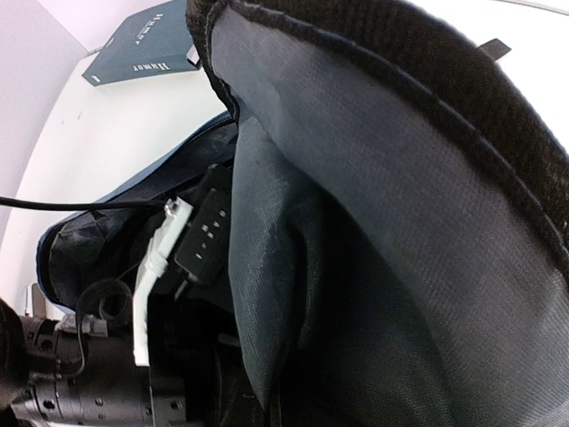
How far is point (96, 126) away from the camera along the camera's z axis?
1.442ft

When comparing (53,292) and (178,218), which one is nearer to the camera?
(178,218)

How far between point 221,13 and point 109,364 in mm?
142

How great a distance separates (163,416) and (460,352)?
11.5cm

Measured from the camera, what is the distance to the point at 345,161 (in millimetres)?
76

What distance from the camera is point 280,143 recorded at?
9.4 cm

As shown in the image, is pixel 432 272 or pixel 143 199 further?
pixel 143 199

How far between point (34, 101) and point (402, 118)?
30.40 inches

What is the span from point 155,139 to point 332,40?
370 millimetres

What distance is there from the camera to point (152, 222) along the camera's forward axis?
283 millimetres

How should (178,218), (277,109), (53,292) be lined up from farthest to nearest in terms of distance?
(53,292), (178,218), (277,109)

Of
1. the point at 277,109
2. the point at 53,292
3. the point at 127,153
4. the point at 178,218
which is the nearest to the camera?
the point at 277,109

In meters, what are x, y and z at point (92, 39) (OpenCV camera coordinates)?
(-0.468, -0.430, 0.573)

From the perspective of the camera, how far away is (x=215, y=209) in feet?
0.41

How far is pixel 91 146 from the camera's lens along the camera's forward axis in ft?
1.39

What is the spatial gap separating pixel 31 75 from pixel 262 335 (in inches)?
30.31

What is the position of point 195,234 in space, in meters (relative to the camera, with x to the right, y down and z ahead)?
(-0.037, 0.009, 0.125)

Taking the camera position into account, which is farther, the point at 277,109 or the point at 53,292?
the point at 53,292

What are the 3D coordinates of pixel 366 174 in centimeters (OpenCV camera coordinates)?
(2.0, -1.0, 7.4)

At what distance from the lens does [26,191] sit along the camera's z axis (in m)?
0.46

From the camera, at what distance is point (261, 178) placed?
3.74 inches

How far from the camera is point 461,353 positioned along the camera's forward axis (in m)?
0.07
